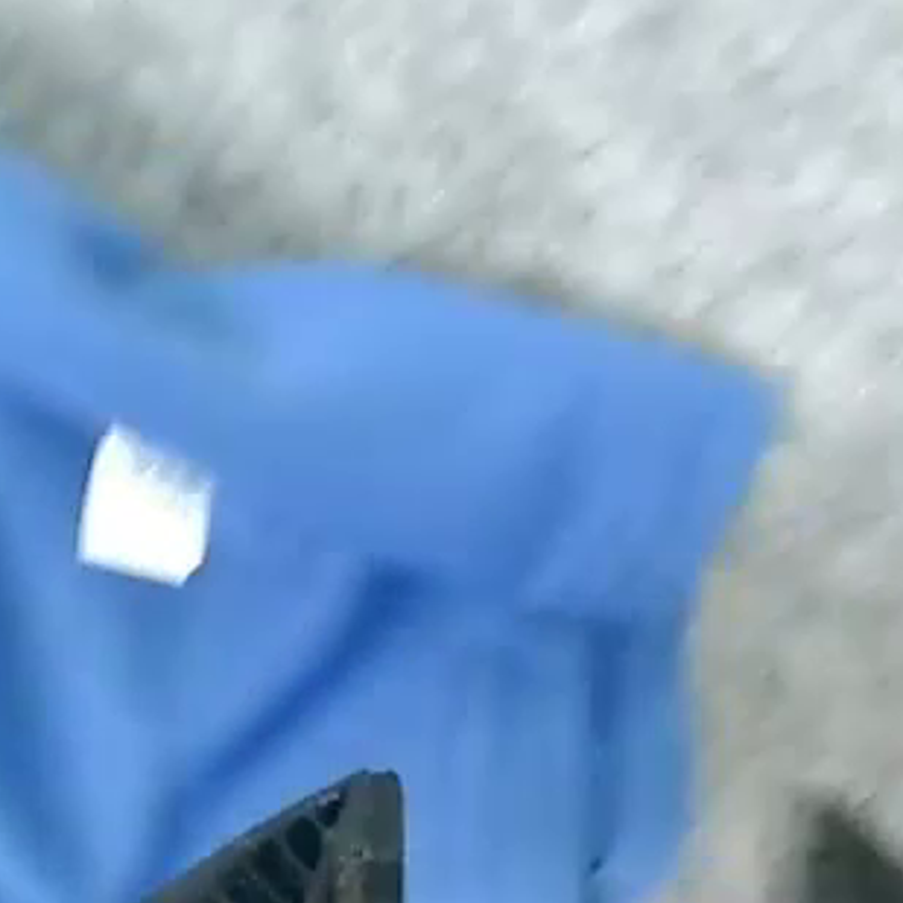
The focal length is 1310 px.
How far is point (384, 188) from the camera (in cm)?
18.7
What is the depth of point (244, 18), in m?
0.179
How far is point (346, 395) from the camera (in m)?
0.185
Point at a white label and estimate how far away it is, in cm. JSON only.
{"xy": [141, 509], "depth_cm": 18.8}
